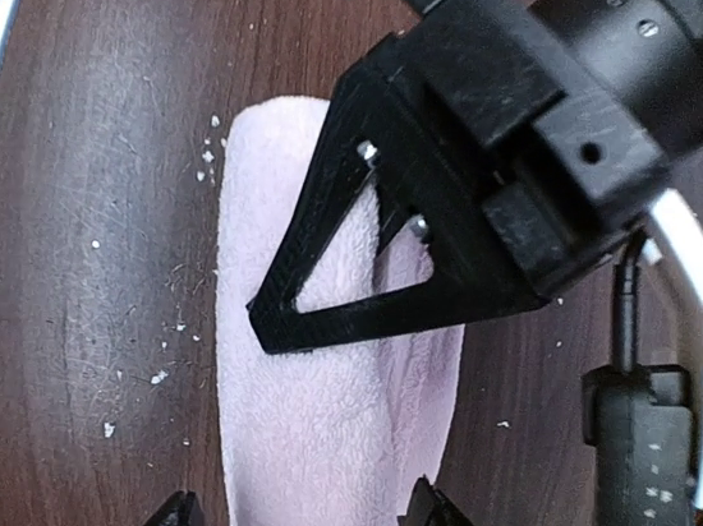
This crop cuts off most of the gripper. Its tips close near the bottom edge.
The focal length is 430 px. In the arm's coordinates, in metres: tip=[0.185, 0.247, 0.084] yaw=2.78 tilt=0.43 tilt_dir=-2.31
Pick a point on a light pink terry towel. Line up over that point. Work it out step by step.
Light pink terry towel: at (332, 432)
Going straight down, the gripper lands at: (296, 483)
Error right in the picture ≈ 0.010 m
Error up in the picture ≈ 0.014 m
Picture right, in the arm's axes = (cos(yaw), sin(yaw)) = (cos(2.78), sin(2.78)) = (-0.935, 0.354)
Picture up, in the arm's axes = (-sin(yaw), cos(yaw)) = (-0.354, -0.935)
Move = error right * picture right + error up * picture up = 0.010 * (-0.935, 0.354) + 0.014 * (-0.354, -0.935) = (-0.014, -0.010) m
New position = tip + move = (0.185, 0.247) + (-0.014, -0.010) = (0.171, 0.237) m
Length of the move = sqrt((-0.014)^2 + (-0.010)^2) = 0.017 m
Already lined up (within 0.02 m)? 0.017 < 0.02, so yes
